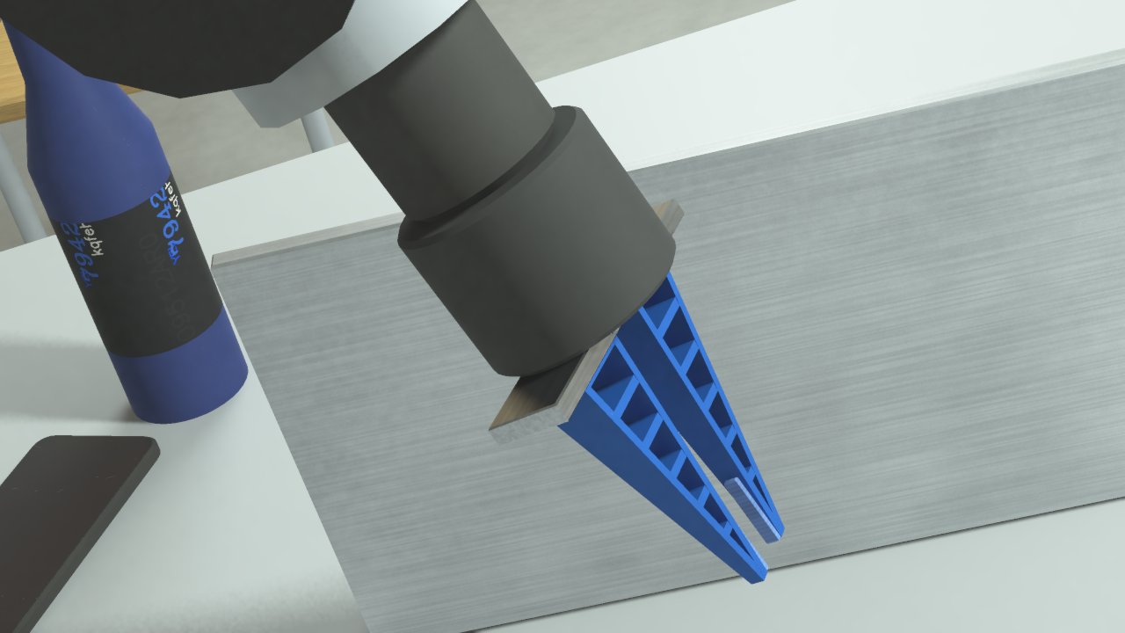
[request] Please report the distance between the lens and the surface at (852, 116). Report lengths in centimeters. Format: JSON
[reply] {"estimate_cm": 61.5}
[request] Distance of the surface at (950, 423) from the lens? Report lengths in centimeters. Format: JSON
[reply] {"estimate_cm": 69.7}
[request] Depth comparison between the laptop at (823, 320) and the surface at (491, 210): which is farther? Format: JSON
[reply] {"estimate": "laptop at (823, 320)"}
